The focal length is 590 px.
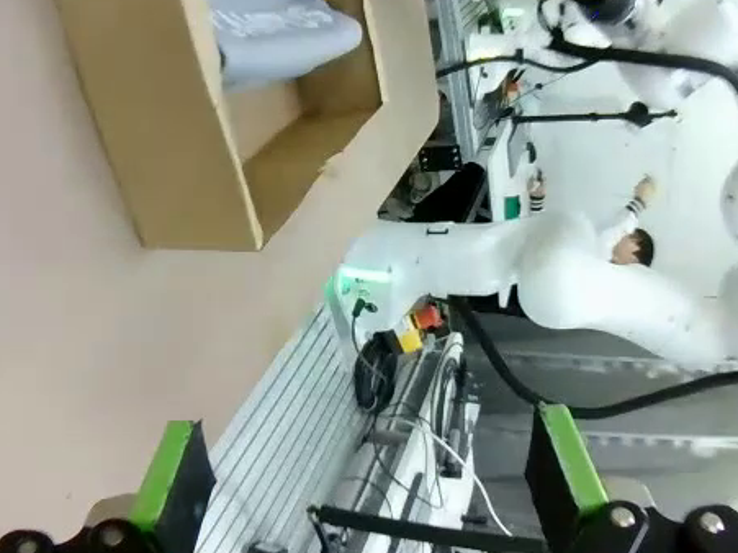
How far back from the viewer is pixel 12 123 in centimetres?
25.3

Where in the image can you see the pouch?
(275, 8)

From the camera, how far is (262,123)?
18.53 inches

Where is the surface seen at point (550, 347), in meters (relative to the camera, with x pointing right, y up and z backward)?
(1.134, -0.447, -3.577)

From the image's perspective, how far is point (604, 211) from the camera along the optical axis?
11.782 feet

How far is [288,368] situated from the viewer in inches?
31.79

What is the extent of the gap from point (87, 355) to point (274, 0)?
0.271m

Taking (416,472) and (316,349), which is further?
(416,472)

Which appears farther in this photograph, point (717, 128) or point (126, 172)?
point (717, 128)

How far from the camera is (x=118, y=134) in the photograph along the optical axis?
30.8 cm

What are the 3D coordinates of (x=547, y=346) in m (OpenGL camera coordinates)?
(1.117, -0.439, -3.593)

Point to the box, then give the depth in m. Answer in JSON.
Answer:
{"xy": [185, 108], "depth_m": 0.282}

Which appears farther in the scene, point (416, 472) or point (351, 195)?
point (416, 472)

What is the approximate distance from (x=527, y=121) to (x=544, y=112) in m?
0.369

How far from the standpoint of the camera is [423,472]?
3.549ft

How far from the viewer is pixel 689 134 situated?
3068 mm

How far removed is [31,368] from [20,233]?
0.072 metres

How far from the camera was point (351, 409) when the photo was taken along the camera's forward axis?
1021 mm

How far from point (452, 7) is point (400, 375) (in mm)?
1146
